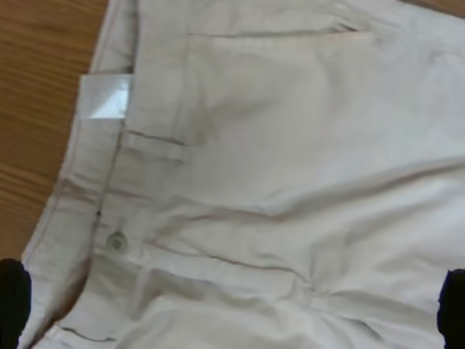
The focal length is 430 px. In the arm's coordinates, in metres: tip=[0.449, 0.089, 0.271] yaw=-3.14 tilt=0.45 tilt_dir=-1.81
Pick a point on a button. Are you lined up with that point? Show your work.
Button: at (116, 243)
Going straight down, the gripper lands at: (198, 165)
Offset right in the picture ≈ -0.069 m
Offset up in the picture ≈ -0.066 m
Picture right, in the arm's axes = (cos(yaw), sin(yaw)) = (cos(-3.14), sin(-3.14)) = (-1.000, -0.002)
Picture up, in the arm's axes = (-sin(yaw), cos(yaw)) = (0.002, -1.000)
Move = offset right × picture right + offset up × picture up = -0.069 × (-1.000, -0.002) + (-0.066) × (0.002, -1.000) = (0.069, 0.066) m
Target = tip + move = (0.449, 0.089) + (0.069, 0.066) = (0.518, 0.155) m
Length of the move = √(0.069² + 0.066²) = 0.095 m
Lined up (within 0.02 m)? 0.095 ≥ 0.02, so no
